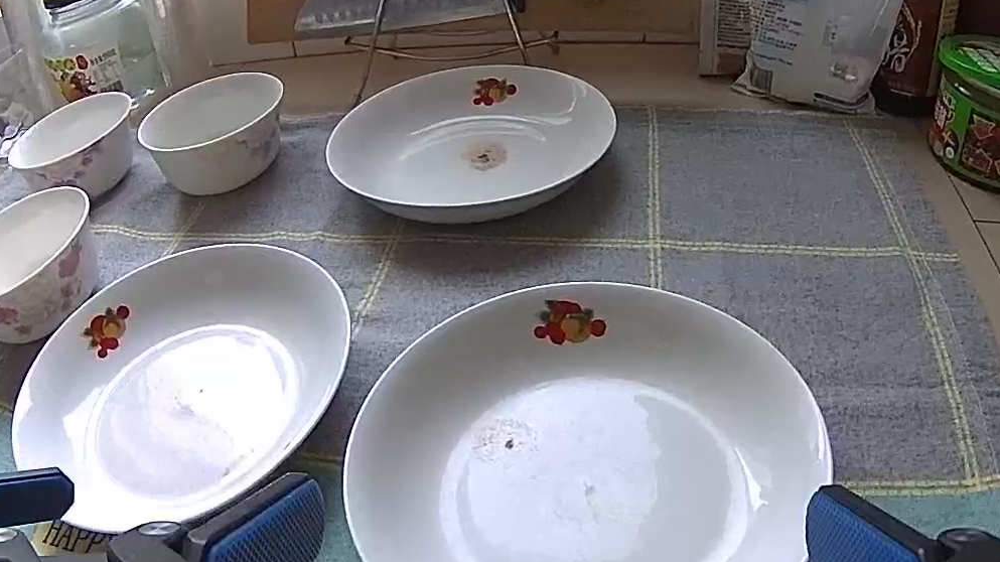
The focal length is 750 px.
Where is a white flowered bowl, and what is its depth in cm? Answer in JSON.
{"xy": [29, 251], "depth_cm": 39.2}
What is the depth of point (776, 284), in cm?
37.9
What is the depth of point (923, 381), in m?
0.32
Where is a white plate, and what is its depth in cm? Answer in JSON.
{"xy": [578, 468], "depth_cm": 29.5}
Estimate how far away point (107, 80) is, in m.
0.56
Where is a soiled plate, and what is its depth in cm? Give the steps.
Location: (454, 146)
Endpoints: (326, 149), (612, 140)
Size in pixels = √((612 − 326)² + (149 − 140)²) = 286 px
True size ≈ 17.7 cm
Distance = focal length × true size ÷ size in pixels = 750 × 17.7 ÷ 286 = 46.4 cm
